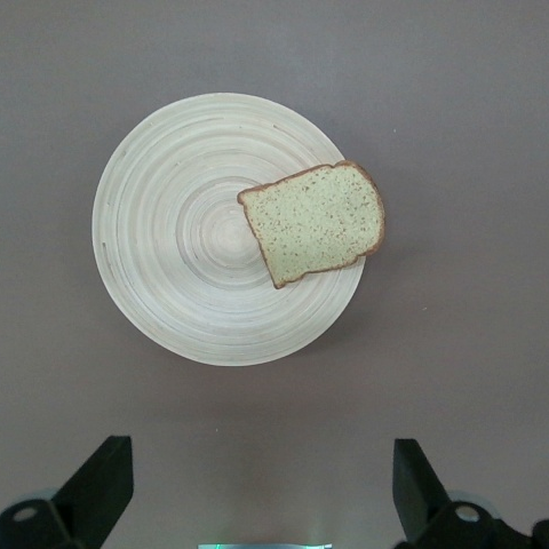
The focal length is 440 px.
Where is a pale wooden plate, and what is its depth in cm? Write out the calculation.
Location: (175, 240)
Edges: (194, 97), (253, 364)
Size in pixels = √((253 - 194)² + (364 - 97)²) = 273 px
Real size ≈ 30.2 cm
Depth = focal length × real size / size in pixels = 440 × 30.2 / 273 = 48.7 cm
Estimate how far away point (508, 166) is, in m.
0.50
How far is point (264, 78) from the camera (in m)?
0.48
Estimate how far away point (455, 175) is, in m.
0.50
